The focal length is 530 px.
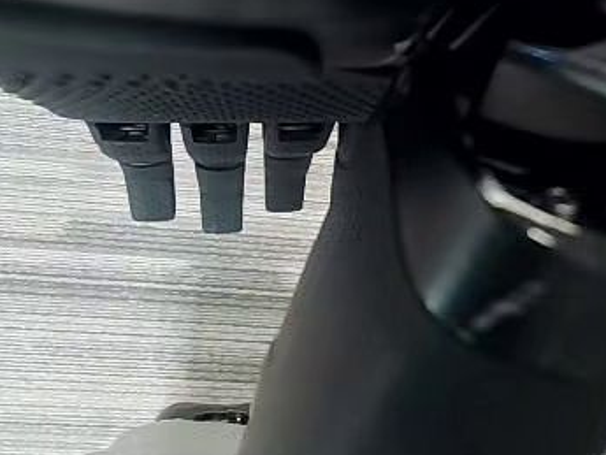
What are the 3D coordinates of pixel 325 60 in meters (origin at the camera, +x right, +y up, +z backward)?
(0.003, 0.022, -0.067)

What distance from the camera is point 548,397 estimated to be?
57 millimetres

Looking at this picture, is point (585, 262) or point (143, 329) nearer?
point (585, 262)

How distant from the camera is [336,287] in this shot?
0.247ft

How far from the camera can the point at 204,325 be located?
56.8cm

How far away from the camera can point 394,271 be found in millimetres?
63

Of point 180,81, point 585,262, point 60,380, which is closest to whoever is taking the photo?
point 585,262

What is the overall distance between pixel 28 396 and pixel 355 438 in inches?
22.38

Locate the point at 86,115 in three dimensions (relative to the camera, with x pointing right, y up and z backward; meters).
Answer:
(-0.038, 0.020, -0.089)

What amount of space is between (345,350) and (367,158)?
2.6 cm

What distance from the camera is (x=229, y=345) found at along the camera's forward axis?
1.857 feet

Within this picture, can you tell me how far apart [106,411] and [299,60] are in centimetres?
55.8

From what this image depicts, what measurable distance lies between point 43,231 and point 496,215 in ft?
1.931

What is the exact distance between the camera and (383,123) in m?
0.073

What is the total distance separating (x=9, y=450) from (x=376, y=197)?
0.598m

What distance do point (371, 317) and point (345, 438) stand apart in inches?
0.69

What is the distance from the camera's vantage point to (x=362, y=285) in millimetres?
68

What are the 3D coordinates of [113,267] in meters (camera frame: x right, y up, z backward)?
(-0.204, -0.042, -0.565)

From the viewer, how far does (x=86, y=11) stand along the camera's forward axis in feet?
0.186

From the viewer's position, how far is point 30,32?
60 millimetres

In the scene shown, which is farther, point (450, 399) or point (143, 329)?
point (143, 329)

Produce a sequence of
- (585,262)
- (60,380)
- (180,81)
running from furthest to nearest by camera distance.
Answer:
1. (60,380)
2. (180,81)
3. (585,262)

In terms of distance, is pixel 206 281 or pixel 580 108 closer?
pixel 580 108
